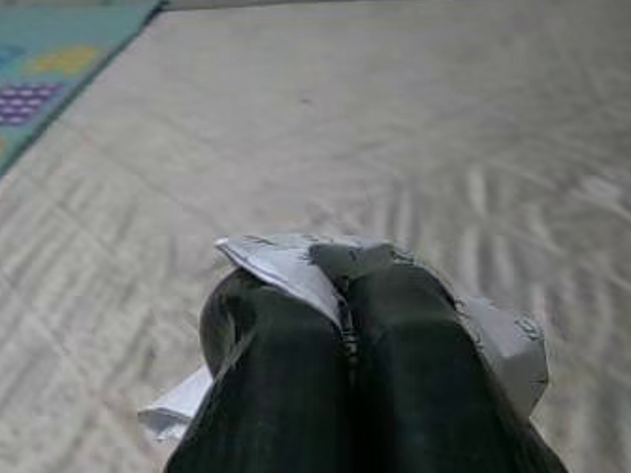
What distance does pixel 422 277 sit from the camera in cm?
9.2

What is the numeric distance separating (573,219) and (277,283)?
659 millimetres

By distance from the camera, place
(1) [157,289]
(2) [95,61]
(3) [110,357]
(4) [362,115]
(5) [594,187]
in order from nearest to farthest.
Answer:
(3) [110,357]
(1) [157,289]
(5) [594,187]
(4) [362,115]
(2) [95,61]

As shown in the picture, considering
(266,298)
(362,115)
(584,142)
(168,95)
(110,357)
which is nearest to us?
(266,298)

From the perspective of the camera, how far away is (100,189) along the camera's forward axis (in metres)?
0.836

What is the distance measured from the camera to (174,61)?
1.166 metres

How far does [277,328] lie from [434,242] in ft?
2.072

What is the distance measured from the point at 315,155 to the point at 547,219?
0.872 ft

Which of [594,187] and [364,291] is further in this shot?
[594,187]

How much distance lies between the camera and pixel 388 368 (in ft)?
0.234

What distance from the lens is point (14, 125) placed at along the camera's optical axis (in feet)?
3.277

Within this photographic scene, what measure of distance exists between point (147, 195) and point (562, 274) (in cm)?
42.4

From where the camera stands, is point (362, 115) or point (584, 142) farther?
point (362, 115)

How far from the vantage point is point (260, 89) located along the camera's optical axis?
103.7 cm

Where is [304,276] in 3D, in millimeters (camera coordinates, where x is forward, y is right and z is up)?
(96, -2, -5)

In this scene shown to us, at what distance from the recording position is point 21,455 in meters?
0.515

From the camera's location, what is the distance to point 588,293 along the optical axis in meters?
0.618

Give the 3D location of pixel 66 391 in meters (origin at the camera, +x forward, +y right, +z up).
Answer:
(0.566, -0.188, -0.117)

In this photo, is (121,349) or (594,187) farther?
(594,187)

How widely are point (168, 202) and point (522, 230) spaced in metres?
0.354

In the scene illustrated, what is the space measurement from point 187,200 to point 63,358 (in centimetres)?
25.0

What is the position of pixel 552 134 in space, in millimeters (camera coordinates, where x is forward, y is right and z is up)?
(852, 255, 109)

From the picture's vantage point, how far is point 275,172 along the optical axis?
2.740 feet
